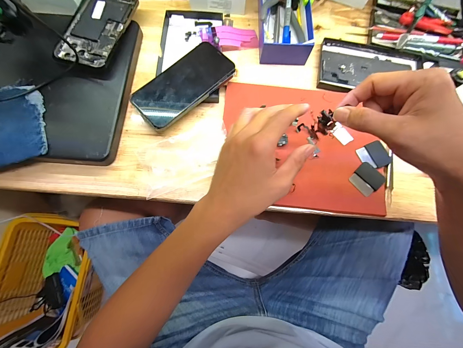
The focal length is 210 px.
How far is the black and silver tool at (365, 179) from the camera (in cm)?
30.8
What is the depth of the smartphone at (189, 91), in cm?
31.7
